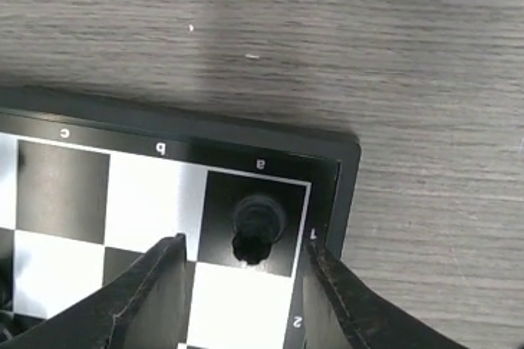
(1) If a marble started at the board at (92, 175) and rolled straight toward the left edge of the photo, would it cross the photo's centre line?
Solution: no
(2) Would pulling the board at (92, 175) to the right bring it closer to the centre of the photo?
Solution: yes
